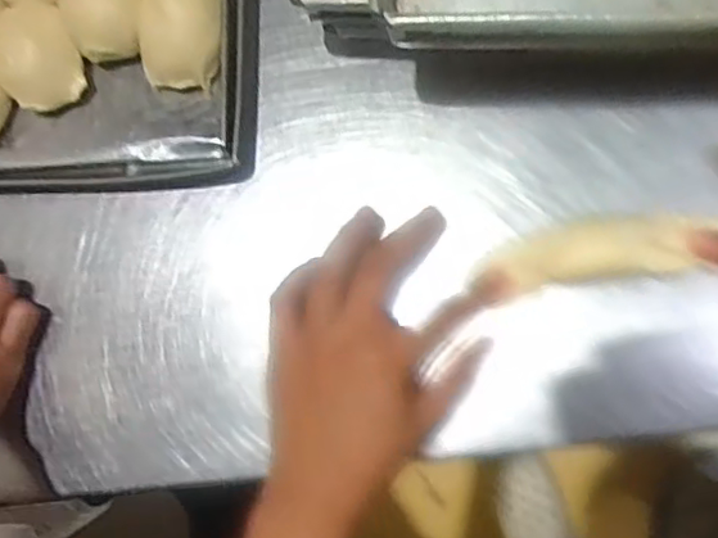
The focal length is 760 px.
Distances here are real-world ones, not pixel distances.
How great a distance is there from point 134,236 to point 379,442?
18.4 centimetres

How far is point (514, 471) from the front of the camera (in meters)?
1.146

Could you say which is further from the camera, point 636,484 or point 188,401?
point 636,484

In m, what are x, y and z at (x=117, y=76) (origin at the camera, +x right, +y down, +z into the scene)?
(-0.132, -0.106, 0.441)

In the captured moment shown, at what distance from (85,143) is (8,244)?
2.78 inches

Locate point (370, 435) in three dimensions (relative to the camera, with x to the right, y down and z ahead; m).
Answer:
(0.006, 0.081, 0.370)

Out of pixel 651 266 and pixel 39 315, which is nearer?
pixel 651 266

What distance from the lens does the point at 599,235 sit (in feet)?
1.339

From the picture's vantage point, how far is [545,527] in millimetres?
1114

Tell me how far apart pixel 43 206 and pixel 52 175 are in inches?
0.71

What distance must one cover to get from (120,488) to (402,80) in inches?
10.82

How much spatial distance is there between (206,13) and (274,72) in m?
0.046

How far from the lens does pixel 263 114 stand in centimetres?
44.3

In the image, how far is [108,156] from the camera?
44.3 cm

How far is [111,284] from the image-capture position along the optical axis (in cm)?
44.0

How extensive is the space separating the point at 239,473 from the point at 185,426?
0.040 m

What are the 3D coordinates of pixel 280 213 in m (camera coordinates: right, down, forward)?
(-0.043, -0.031, 0.437)

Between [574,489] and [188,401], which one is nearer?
[188,401]

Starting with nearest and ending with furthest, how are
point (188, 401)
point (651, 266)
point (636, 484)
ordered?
1. point (651, 266)
2. point (188, 401)
3. point (636, 484)

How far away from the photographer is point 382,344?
382 mm

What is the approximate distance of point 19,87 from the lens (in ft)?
1.423

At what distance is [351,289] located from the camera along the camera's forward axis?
38.3 centimetres

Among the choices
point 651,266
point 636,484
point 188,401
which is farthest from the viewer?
point 636,484
